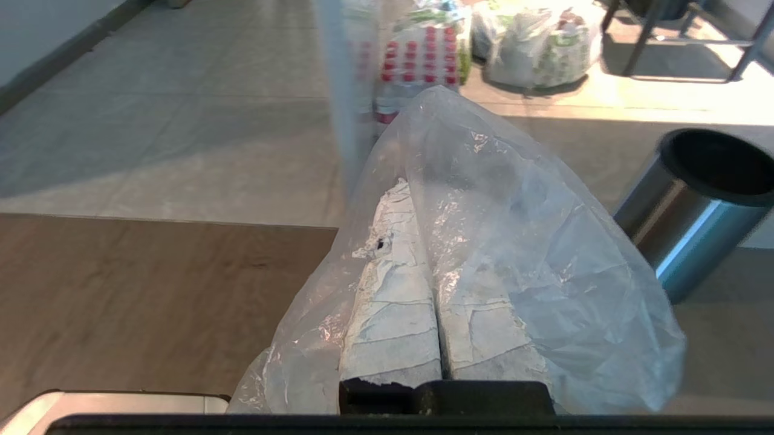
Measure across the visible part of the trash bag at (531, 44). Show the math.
Actual size ≈ 37.8 cm
Edges: (492, 44), (601, 44)
Size in pixels = 601 − 492 = 109 px
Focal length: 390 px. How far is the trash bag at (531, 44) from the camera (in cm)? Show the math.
Distance = focal length × actual size ÷ size in pixels = 390 × 37.8 ÷ 109 = 135.2 cm
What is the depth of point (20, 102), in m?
1.40
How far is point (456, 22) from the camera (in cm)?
149.8
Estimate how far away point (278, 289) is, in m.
0.88
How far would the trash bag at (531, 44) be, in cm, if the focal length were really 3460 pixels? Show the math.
Distance = focal length × actual size ÷ size in pixels = 3460 × 37.8 ÷ 109 = 1199.9 cm
